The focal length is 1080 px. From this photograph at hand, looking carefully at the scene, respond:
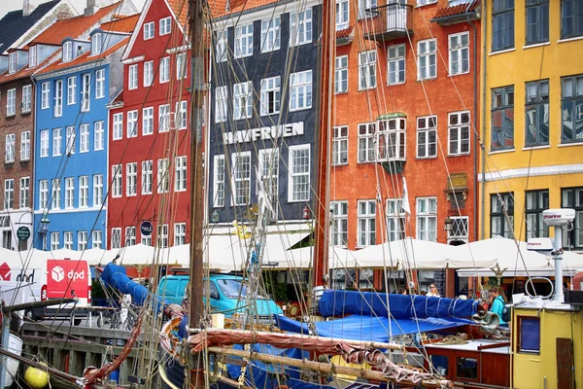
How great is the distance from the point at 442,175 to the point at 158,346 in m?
21.2

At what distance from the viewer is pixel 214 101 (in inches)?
1876

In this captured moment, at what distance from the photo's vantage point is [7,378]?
77.1ft

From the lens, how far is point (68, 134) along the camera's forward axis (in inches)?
2314

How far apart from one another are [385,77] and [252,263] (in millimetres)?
22760

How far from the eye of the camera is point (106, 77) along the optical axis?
2227 inches

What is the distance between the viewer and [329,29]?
768 inches

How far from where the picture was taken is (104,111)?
56.0 m

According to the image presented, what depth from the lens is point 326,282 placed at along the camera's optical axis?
18344 mm

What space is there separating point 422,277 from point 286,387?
22740 mm

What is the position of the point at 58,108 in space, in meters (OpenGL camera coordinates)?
(-12.95, 4.78, -60.00)

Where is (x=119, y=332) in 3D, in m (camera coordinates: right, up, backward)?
(-4.05, -3.23, -25.31)

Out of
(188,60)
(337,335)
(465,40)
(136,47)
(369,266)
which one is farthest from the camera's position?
(136,47)

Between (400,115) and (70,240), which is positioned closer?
(400,115)

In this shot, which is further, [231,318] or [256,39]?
[256,39]

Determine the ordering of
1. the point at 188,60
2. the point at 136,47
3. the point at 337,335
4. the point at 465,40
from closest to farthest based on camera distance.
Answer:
the point at 337,335
the point at 465,40
the point at 188,60
the point at 136,47

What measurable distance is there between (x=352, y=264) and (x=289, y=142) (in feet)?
47.1

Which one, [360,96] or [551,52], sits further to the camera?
[360,96]

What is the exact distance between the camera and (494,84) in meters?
36.2

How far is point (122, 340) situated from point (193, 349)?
10.9 metres

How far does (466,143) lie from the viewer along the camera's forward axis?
37094 mm

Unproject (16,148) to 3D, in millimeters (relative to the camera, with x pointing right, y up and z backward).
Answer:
(-16132, 2703, -63156)

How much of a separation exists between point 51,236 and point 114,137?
25.7 ft
